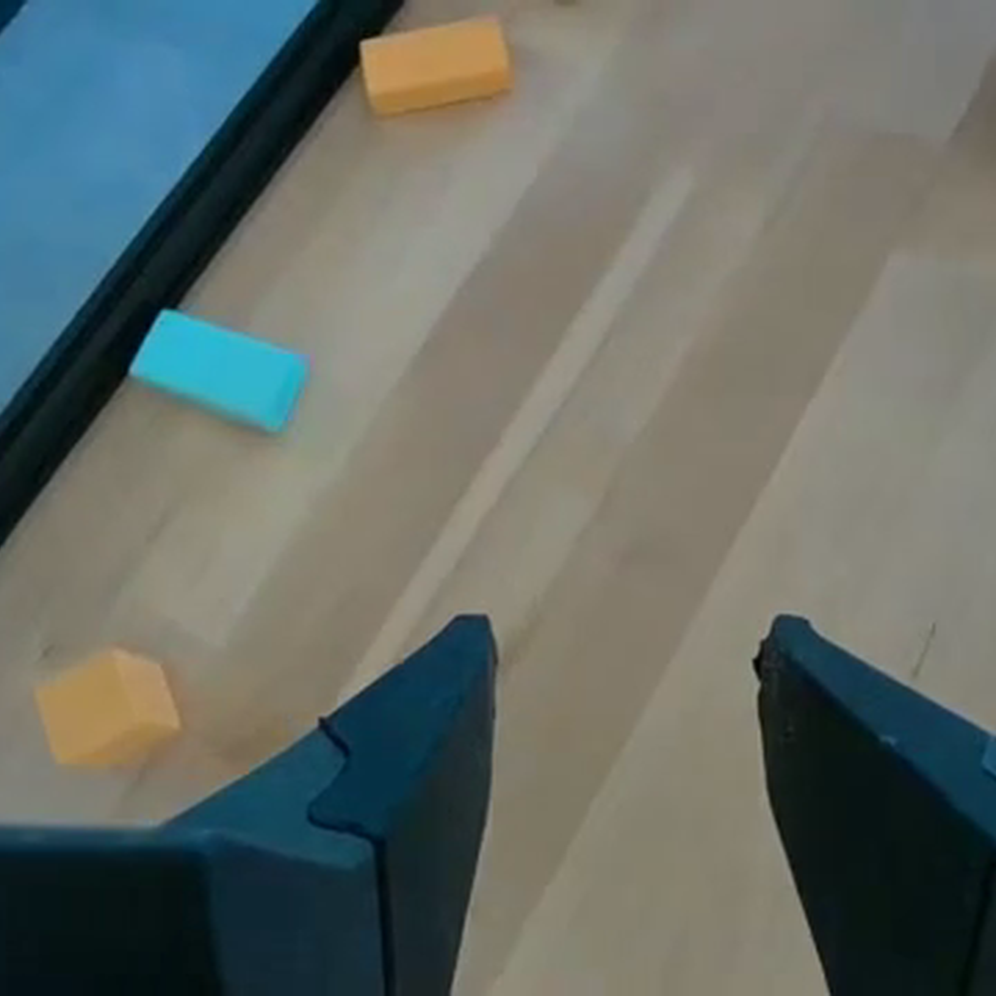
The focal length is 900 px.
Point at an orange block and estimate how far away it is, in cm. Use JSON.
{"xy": [435, 62], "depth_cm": 37.8}
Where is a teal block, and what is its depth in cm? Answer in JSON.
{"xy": [219, 369], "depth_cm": 34.3}
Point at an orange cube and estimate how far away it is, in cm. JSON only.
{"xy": [106, 706], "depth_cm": 29.1}
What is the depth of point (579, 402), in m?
0.342
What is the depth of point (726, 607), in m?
0.315
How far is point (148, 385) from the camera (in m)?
0.349
